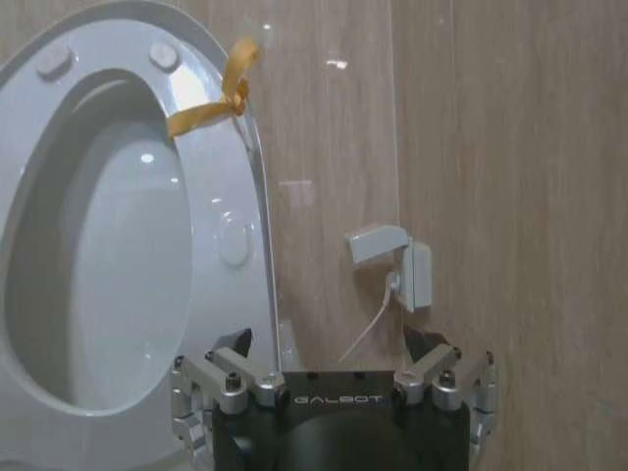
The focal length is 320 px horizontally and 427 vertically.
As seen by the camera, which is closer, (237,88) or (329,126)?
(237,88)

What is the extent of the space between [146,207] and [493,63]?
1.579 feet

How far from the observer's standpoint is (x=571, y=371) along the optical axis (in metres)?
0.320

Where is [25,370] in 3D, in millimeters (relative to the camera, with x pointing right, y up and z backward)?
(-309, -104, -329)

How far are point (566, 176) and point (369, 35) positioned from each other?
491mm

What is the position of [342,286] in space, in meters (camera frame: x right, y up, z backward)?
(0.052, -0.076, -0.685)

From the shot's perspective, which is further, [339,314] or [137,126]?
[339,314]

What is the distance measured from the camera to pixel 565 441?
0.330 meters

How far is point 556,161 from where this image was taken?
1.069 feet

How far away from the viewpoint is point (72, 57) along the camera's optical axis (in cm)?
39.1

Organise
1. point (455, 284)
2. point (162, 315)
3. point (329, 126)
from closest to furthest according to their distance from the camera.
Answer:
point (162, 315) < point (455, 284) < point (329, 126)

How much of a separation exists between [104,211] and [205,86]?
18.4cm

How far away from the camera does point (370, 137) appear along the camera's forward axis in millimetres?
681

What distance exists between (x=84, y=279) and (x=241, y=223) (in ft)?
0.754

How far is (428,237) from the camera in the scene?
0.610 metres

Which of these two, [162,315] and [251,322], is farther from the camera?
[162,315]

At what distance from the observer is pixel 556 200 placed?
32.8 centimetres

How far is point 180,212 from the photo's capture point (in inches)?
16.88

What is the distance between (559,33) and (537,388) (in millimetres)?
288

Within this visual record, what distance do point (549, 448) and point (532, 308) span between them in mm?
117

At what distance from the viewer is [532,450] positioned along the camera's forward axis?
0.374m

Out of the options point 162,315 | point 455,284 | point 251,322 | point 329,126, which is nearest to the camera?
point 251,322

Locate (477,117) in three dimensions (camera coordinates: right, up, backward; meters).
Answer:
(0.228, 0.131, -0.454)
